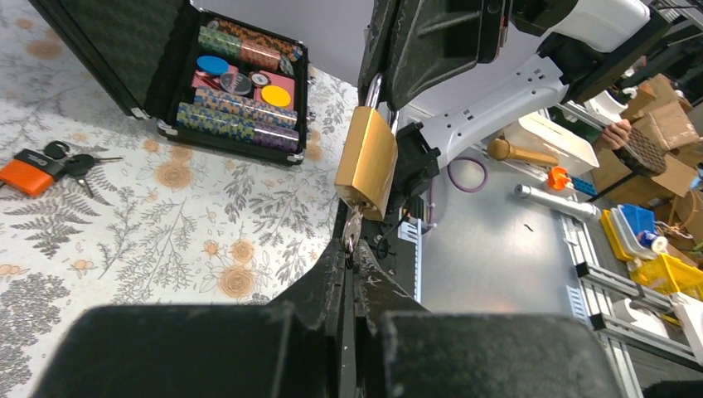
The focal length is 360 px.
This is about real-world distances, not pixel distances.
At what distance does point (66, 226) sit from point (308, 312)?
1.450 ft

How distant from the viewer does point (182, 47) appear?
562 millimetres

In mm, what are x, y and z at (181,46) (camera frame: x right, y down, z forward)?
(-272, -248, 561)

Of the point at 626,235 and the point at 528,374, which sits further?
the point at 626,235

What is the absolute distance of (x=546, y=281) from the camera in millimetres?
681

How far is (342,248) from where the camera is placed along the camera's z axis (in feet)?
0.433

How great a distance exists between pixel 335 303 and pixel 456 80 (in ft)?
2.548

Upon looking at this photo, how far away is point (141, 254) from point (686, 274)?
117.46 inches

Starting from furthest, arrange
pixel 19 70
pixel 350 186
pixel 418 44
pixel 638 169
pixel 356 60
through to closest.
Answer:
pixel 638 169 → pixel 356 60 → pixel 19 70 → pixel 418 44 → pixel 350 186

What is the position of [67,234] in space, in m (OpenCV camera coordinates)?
(-0.316, 0.035, 0.390)

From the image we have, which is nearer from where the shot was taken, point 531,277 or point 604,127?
point 531,277

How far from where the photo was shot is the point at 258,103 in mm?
549

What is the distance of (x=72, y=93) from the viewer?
1.581 ft

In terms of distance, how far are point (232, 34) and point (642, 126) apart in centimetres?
311.2

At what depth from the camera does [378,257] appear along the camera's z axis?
1.776 ft

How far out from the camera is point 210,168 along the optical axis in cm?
50.9

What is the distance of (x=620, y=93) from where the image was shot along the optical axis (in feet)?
3.815

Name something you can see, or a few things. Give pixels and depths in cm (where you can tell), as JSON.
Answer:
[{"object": "brass padlock", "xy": [367, 162], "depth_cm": 12.7}, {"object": "small silver key", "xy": [351, 226]}]
